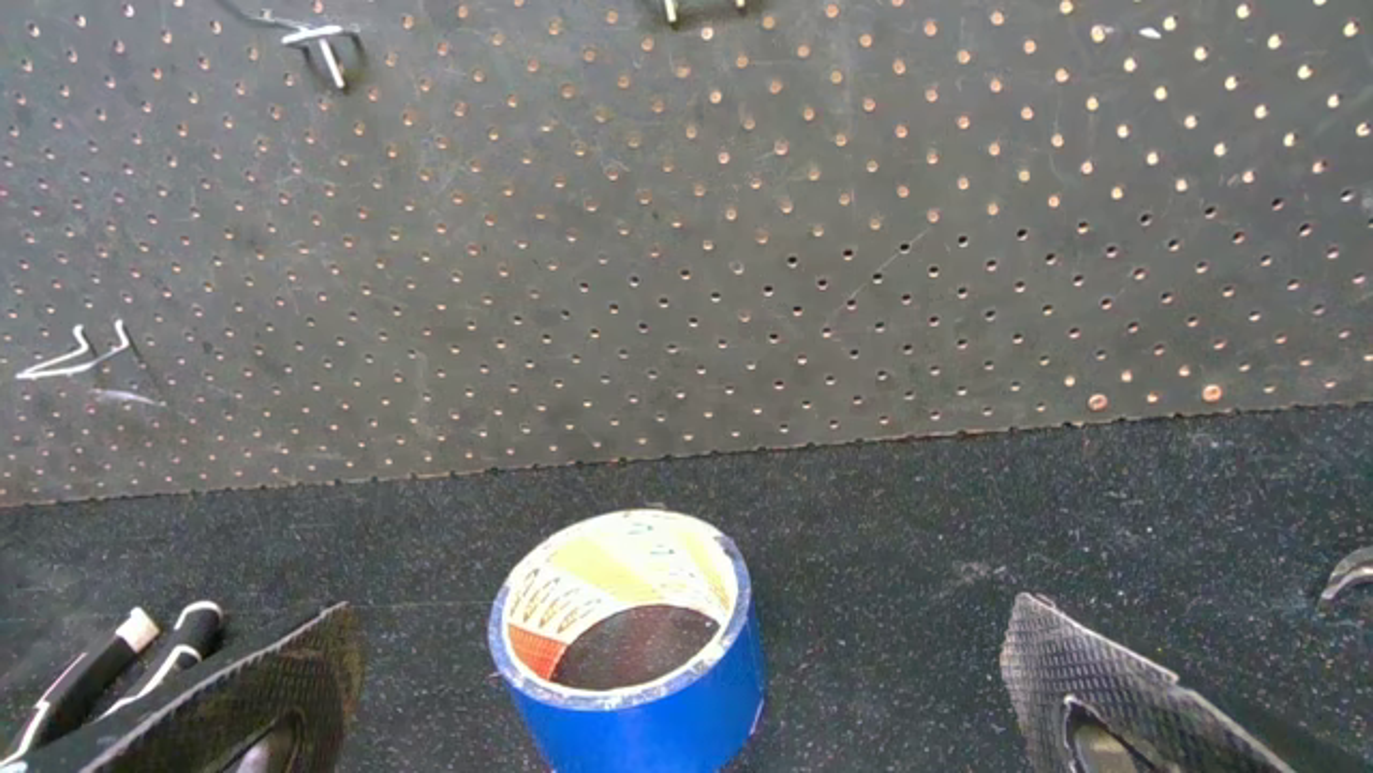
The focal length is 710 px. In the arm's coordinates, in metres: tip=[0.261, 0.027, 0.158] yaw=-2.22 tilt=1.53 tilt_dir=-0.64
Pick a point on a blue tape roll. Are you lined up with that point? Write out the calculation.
Blue tape roll: pixel (674, 722)
Spot straight below the gripper: below the image
Error right in the image: about -0.024 m
Error up in the image: about 0.065 m
Image right, in the arm's axes = (cos(yaw), sin(yaw)) = (cos(-2.22), sin(-2.22)) = (-0.605, -0.797)
Image up, in the arm's axes = (-sin(yaw), cos(yaw)) = (0.797, -0.605)
Move = error right * image right + error up * image up = -0.024 * (-0.605, -0.797) + 0.065 * (0.797, -0.605) = (0.066, -0.020) m
Goal = tip + move = (0.261, 0.027) + (0.066, -0.020) = (0.327, 0.007) m
Distance to move = sqrt(0.066^2 + (-0.020)^2) = 0.069 m
Lined up (within 0.02 m)? 0.069 >= 0.02, so no
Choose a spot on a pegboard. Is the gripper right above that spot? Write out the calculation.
Pegboard: pixel (788, 224)
Spot straight below the gripper: below the image
Error right in the image: about 0.039 m
Error up in the image: about 0.249 m
Image right, in the arm's axes = (cos(yaw), sin(yaw)) = (cos(-2.22), sin(-2.22)) = (-0.605, -0.797)
Image up, in the arm's axes = (-sin(yaw), cos(yaw)) = (0.797, -0.605)
Move = error right * image right + error up * image up = 0.039 * (-0.605, -0.797) + 0.249 * (0.797, -0.605) = (0.175, -0.182) m
Goal = tip + move = (0.261, 0.027) + (0.175, -0.182) = (0.436, -0.155) m
Distance to move = sqrt(0.175^2 + (-0.182)^2) = 0.252 m
Lined up (within 0.02 m)? 0.252 >= 0.02, so no
